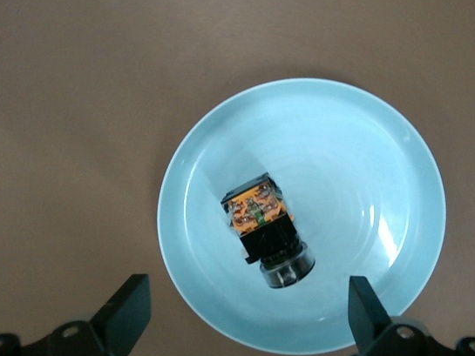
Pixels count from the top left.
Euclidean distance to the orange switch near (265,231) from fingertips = 1.9 inches
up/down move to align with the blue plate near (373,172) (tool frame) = Up: 2.1 inches
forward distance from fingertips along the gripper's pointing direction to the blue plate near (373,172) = 2.7 inches
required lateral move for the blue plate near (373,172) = Right
